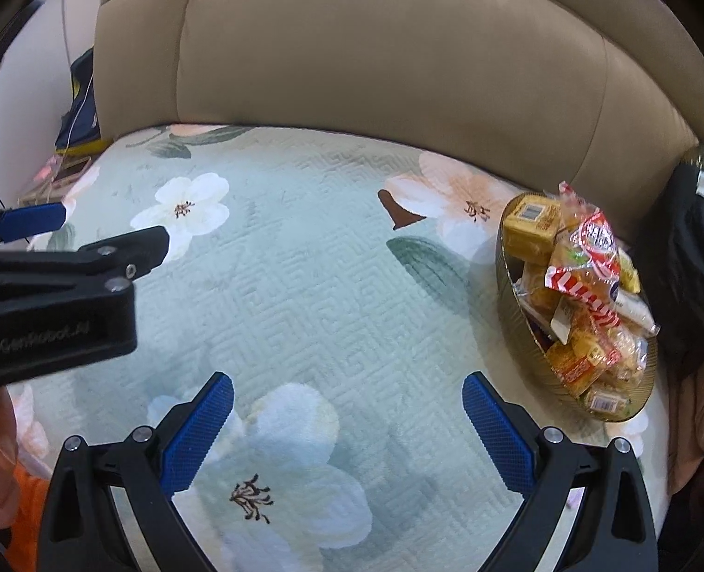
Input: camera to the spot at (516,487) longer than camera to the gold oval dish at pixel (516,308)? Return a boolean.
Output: False
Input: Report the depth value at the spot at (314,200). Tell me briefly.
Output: That's 310 millimeters.
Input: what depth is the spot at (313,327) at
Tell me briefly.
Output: About 232 millimeters from the camera.
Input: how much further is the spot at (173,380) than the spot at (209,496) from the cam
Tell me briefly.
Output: The spot at (173,380) is 38 millimeters farther back.
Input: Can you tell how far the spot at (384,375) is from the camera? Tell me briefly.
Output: Estimated at 217 millimeters.
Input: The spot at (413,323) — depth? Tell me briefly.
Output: The depth is 244 millimeters.
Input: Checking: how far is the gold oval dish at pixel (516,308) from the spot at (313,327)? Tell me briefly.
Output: My estimate is 161 millimeters.
